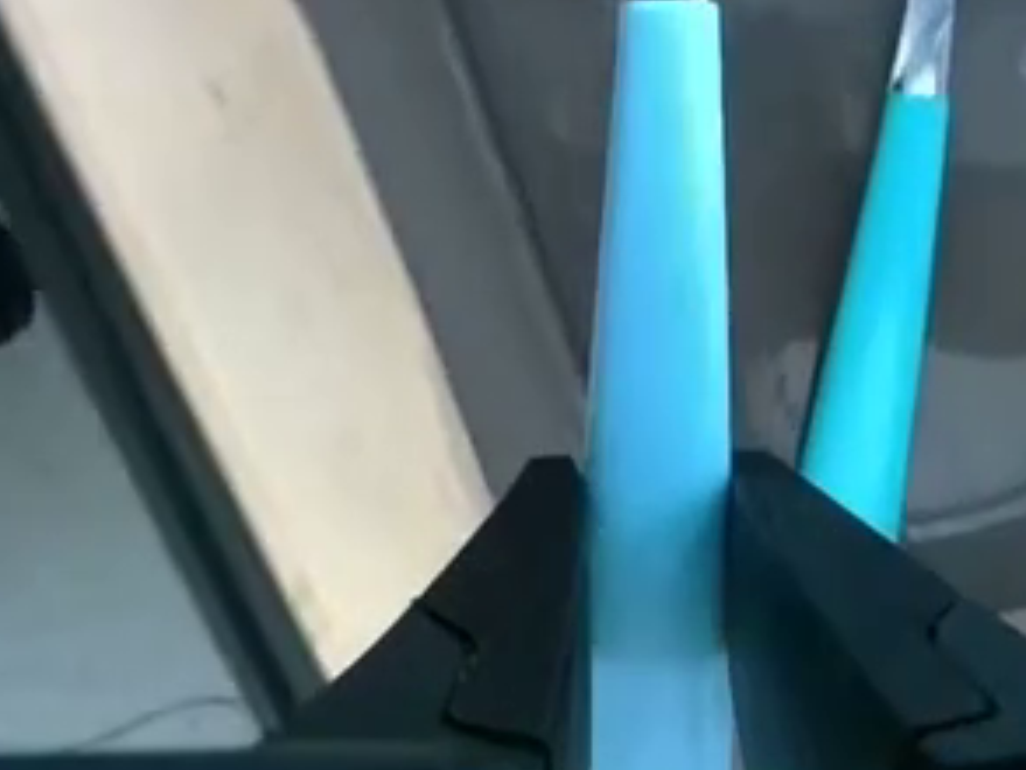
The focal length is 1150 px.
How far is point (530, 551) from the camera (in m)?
0.09
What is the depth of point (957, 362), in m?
0.21
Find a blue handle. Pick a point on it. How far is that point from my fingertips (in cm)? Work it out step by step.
Where the fingertips would meet: at (674, 522), depth: about 10.9 cm
Blue handle: at (870, 372), depth: about 19.8 cm
Ahead = object depth - fingertip depth = 19.8 - 10.9 = 8.9 cm
Right of the fingertips: about 4.2 cm
Down from the fingertips: about -1.1 cm
Straight-line distance = sqrt(ahead^2 + right^2 + down^2) = sqrt(8.9^2 + 4.2^2 + (-1.1)^2) = 9.9 cm
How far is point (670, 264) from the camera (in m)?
0.10
